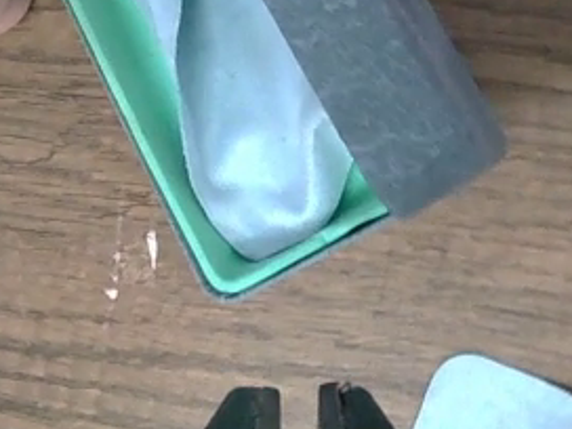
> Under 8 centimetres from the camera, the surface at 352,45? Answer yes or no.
No
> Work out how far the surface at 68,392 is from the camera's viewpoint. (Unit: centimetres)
~24.2 centimetres
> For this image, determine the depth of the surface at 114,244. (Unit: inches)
~9.3 inches
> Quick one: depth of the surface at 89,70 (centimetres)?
~23.4 centimetres
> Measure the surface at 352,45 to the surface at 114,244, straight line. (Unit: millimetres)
~128 millimetres
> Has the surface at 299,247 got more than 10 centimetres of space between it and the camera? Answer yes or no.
Yes
